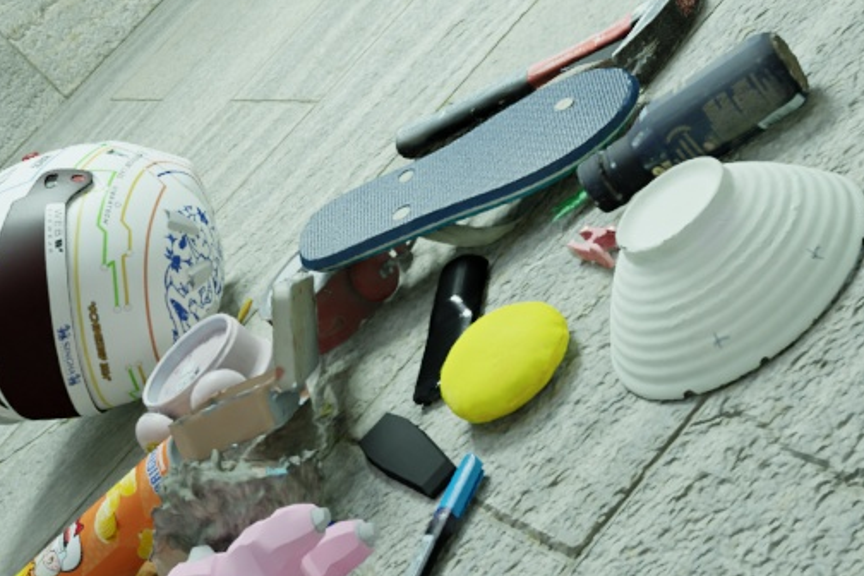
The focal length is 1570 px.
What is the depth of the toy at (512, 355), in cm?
100.3
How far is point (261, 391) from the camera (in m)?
1.07
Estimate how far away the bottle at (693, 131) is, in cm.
103.8
